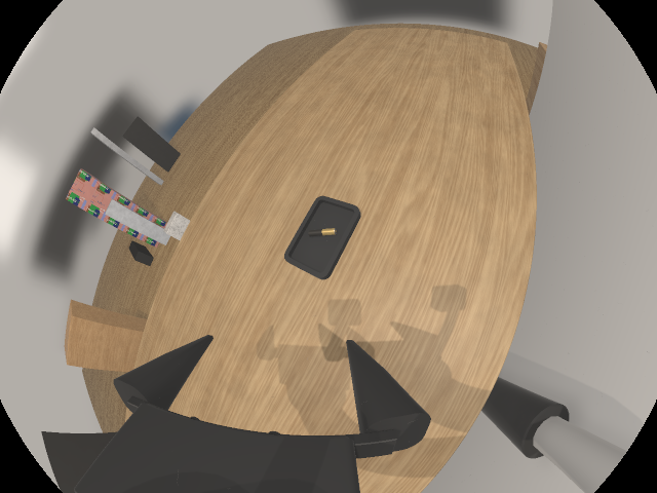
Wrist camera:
How far must I push the gripper forward so the fingertips line up with the battery?
(a) 21.5 centimeters
(b) 92.8 centimeters
(c) 44.7 centimeters
(d) 10.3 centimeters
Answer:
a
How far must I push the gripper forward so the fingertips line up with the tray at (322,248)?
(a) 41.2 centimeters
(b) 11.0 centimeters
(c) 79.9 centimeters
(d) 21.3 centimeters
Answer:
d
How far must I push the gripper forward so the fingertips line up with the surface at (461,308)?
(a) 10.1 centimeters
(b) 5.0 centimeters
(c) 7.1 centimeters
Answer:
a
How far must I push the gripper forward so the fingertips line up with the surface at (434,293)?
(a) 12.4 centimeters
(b) 5.8 centimeters
Answer:
a
How far must I push the gripper forward so the fingertips line up with the surface at (220,223)?
(a) 67.2 centimeters
(b) 95.3 centimeters
(c) 33.5 centimeters
(d) 47.5 centimeters
Answer:
c
aligned with the tray within 3.8 centimeters?
(a) No
(b) Yes
Answer:
a
In the wrist camera, up or down from the end effector centerline, how far is the battery?
(a) down by 6.0 centimeters
(b) up by 6.0 centimeters
Answer:
b
